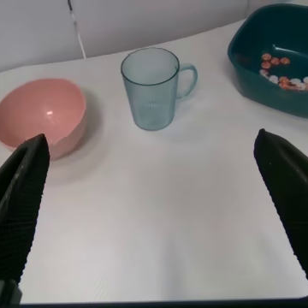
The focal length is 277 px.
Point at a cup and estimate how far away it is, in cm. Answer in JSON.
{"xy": [152, 88], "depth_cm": 37.8}
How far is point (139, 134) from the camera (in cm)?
46.6
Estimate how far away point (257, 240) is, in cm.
34.6
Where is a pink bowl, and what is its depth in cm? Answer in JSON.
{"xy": [39, 114], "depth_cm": 49.1}
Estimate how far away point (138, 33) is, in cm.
62.9
